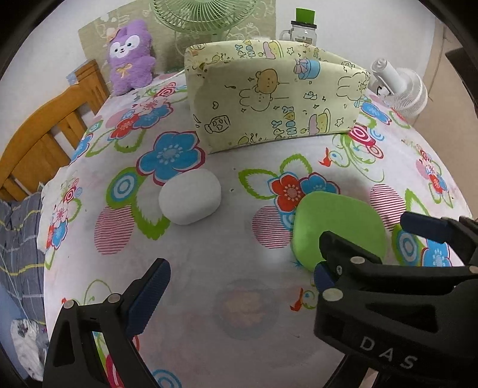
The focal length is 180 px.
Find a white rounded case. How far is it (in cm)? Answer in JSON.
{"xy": [190, 196], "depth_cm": 14.7}
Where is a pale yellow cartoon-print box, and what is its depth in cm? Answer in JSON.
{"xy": [268, 98], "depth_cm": 14.2}
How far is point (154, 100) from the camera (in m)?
0.290
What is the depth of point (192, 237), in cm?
14.7
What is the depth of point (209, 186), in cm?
15.2
